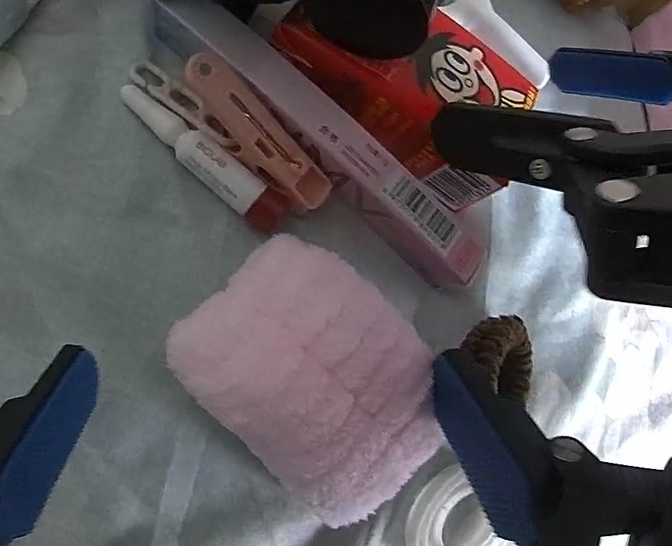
<question>Report the depth value at the tube. [centimeters] Answer in a sentence.</question>
<answer>The depth is 11.8 centimeters.</answer>
<question>Between the spot at (268, 419) and the spot at (542, 286), what's the distance (centimeters)? Tell me briefly.</question>
<answer>About 10.5 centimeters.</answer>
<question>For this photo, is the spot at (567, 232) or the long pink box @ (340, 141) closer to the camera? Answer in a sentence.</question>
<answer>The long pink box @ (340, 141) is closer.</answer>
<question>Distance between the spot at (330, 454) and the pink fluffy cloth @ (302, 377) please
[centimeters] Tell me briefly.</question>
<answer>Just about 2.0 centimeters.</answer>
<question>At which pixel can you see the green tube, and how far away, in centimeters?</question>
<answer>I don't see any green tube in this image.</answer>
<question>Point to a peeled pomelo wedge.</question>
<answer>I don't see any peeled pomelo wedge in this image.</answer>
